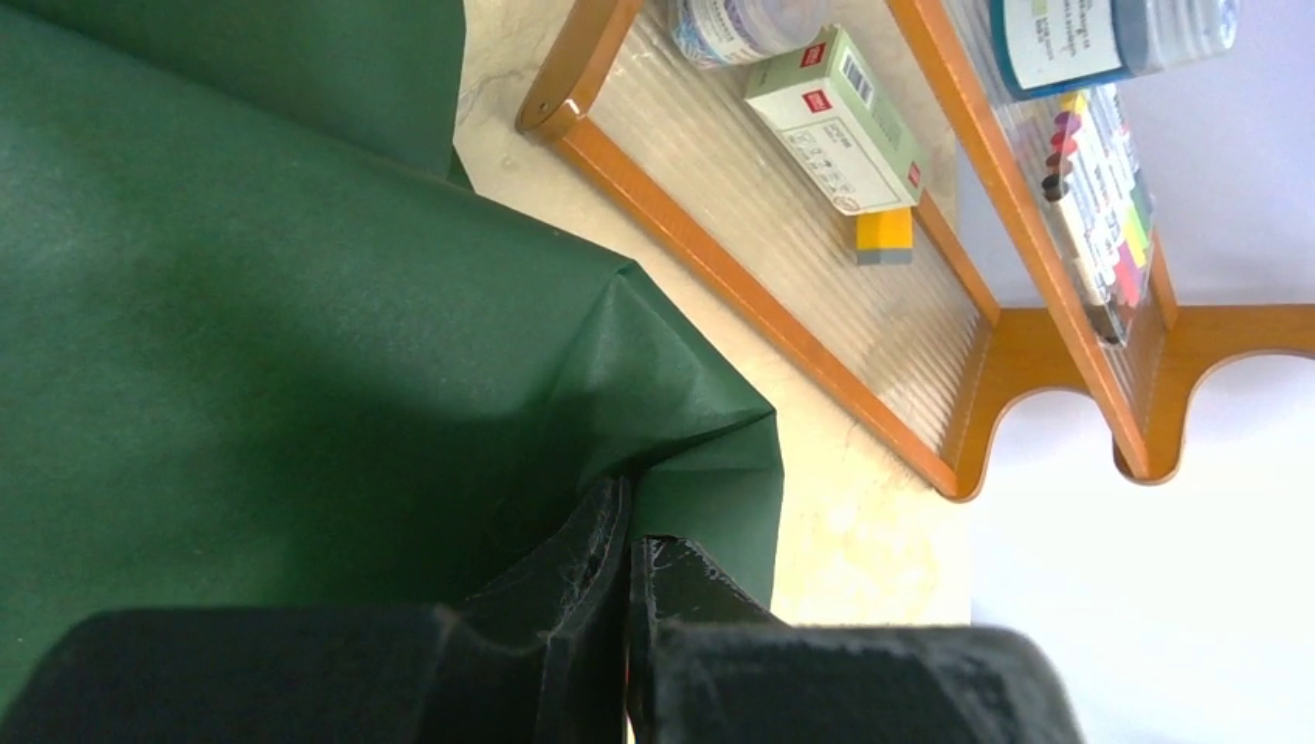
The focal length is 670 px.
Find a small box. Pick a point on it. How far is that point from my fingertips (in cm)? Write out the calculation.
Where the fingertips would meet: pixel (633, 487), depth: about 14.8 cm
Small box: pixel (814, 93), depth: about 34.2 cm
Ahead = object depth - fingertip depth = 34.2 - 14.8 = 19.4 cm
Right of the fingertips: about 8.4 cm
Down from the fingertips: about -17.1 cm
Straight-line distance = sqrt(ahead^2 + right^2 + down^2) = sqrt(19.4^2 + 8.4^2 + (-17.1)^2) = 27.2 cm
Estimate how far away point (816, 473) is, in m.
0.47
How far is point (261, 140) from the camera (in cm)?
12.7
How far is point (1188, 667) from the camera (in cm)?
58.5
